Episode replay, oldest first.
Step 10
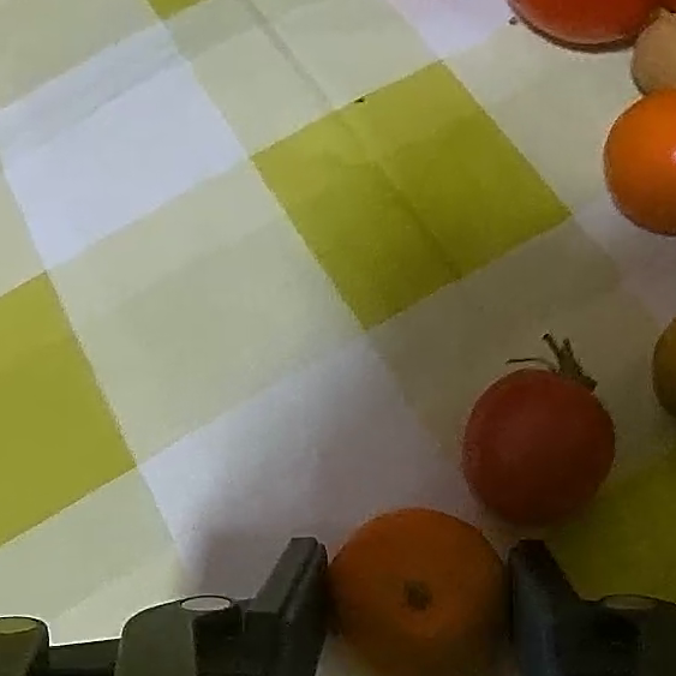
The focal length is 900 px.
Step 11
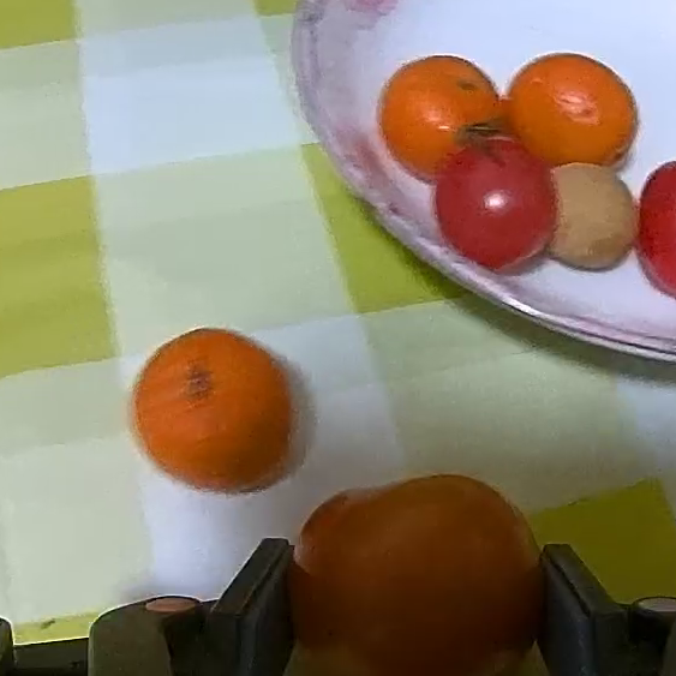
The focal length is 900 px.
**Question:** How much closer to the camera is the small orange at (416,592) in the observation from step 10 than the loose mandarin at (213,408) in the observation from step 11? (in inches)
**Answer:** 0.9

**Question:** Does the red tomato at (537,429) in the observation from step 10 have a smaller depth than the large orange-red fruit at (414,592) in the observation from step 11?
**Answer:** no

